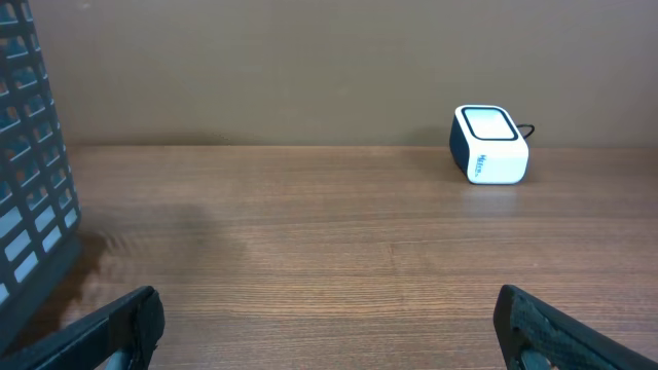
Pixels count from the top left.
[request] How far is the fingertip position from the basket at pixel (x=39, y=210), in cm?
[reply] Approximately 31.7 cm.
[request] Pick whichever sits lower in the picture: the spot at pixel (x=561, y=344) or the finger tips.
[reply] The spot at pixel (x=561, y=344).
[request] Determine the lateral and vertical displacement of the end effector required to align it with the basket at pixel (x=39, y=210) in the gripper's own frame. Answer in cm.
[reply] 25.2 cm to the left, then 7.3 cm down.
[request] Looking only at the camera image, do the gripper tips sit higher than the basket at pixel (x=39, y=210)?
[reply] No.
